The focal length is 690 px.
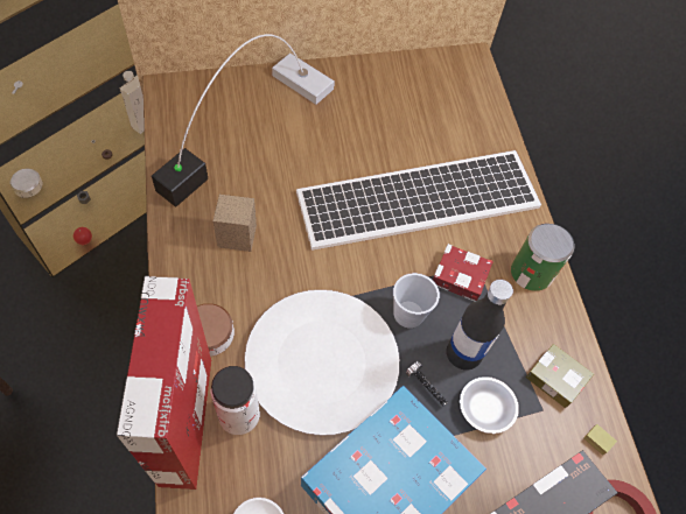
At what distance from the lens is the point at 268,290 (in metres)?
1.204

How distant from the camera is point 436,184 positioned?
1320 mm

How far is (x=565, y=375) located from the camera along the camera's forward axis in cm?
113.2

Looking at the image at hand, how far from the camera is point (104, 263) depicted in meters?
2.205

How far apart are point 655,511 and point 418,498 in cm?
35.0

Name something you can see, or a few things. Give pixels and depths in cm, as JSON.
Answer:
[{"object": "keyboard", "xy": [415, 199], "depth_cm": 129.9}, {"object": "plate", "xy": [322, 361], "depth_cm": 114.0}, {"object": "block", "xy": [600, 439], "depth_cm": 109.5}]

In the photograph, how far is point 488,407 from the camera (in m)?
1.122

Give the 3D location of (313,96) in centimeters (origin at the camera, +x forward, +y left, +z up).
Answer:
(140.7, 6.1, 32.5)

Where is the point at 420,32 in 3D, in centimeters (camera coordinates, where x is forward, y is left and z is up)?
(147.9, -16.0, 47.1)

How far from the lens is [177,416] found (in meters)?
0.843

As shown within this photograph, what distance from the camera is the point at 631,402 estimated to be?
2097 mm

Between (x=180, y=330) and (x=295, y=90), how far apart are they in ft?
2.428

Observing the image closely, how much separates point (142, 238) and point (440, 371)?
1407 millimetres

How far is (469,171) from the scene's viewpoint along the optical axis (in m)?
1.339

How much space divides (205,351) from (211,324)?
0.074m
